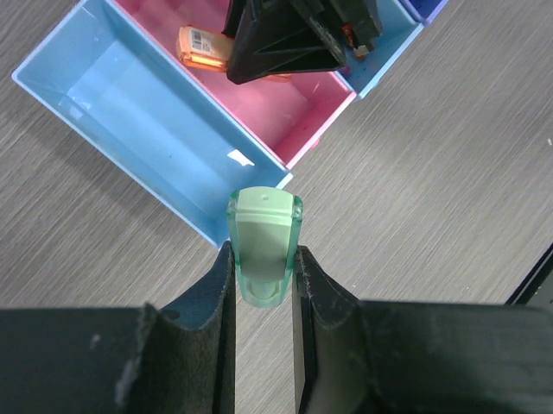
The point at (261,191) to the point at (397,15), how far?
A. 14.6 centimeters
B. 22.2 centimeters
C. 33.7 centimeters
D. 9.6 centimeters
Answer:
B. 22.2 centimeters
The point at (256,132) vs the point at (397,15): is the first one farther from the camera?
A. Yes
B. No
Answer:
A. Yes
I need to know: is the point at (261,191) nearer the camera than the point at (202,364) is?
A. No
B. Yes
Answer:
A. No
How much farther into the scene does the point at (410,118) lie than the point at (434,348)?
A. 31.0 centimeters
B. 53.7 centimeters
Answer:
A. 31.0 centimeters
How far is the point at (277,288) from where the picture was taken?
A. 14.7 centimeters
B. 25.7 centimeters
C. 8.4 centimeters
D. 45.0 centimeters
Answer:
A. 14.7 centimeters
